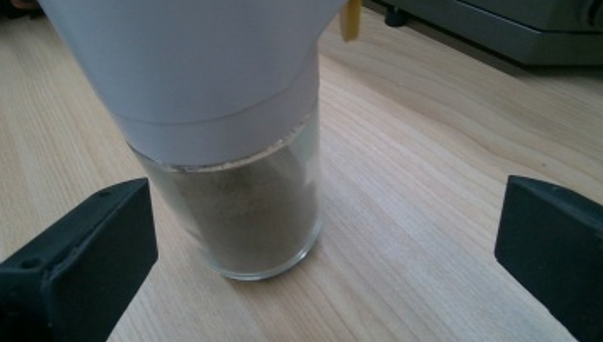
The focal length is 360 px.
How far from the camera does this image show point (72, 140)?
181 millimetres

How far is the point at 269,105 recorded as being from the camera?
7.4 centimetres

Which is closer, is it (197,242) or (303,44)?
(303,44)

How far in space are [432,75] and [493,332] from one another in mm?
134

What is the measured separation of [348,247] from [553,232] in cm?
7.6

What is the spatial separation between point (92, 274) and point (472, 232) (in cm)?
12.9

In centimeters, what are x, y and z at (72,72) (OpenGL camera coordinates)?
(-14.2, 6.1, -21.8)

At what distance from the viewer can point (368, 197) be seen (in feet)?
0.500

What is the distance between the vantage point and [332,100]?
0.191m

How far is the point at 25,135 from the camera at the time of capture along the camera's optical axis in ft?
0.605

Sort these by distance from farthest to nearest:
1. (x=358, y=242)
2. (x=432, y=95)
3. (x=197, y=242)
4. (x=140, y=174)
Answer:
(x=432, y=95)
(x=140, y=174)
(x=358, y=242)
(x=197, y=242)

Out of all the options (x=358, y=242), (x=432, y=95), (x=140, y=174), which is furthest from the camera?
(x=432, y=95)

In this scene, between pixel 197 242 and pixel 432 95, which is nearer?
pixel 197 242

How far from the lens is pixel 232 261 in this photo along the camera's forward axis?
4.61 inches

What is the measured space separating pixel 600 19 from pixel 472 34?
0.183 feet

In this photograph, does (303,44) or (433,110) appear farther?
(433,110)

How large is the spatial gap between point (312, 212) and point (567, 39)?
16.0 cm

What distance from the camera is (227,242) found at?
4.23 inches

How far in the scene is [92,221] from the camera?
0.065m

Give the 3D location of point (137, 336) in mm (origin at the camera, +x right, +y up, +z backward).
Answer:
(-55, -56, -121)

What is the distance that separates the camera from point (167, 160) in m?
0.078

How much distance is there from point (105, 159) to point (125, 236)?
11.9cm

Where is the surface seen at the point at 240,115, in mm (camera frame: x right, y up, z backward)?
(-12, 11, -72)
